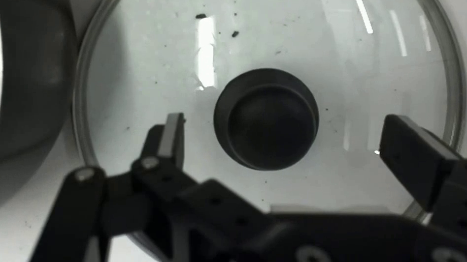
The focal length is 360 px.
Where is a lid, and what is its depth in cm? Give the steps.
Location: (270, 30)
Edges: (95, 16), (463, 100)
Span in pixels = √((463 - 95)² + (100 - 16)²) = 377 px
True span ≈ 24.5 cm
Distance from the camera = focal length · true span / span in pixels = 360 · 24.5 / 377 = 23.4 cm
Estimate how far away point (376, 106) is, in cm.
23.7
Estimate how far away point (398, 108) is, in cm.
23.5
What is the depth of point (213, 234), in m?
0.08
